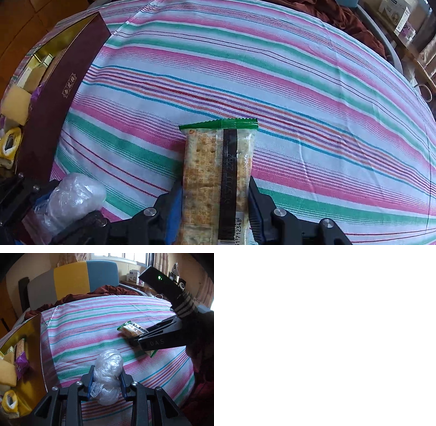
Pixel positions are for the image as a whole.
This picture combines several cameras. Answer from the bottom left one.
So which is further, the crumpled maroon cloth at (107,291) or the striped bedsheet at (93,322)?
The crumpled maroon cloth

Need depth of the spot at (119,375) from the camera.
Approximately 9.3 cm

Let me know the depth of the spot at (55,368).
Approximately 13.5 cm

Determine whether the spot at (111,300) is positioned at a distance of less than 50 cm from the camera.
Yep

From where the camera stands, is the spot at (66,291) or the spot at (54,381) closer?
The spot at (54,381)

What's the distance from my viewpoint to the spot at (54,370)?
Approximately 12.6 cm

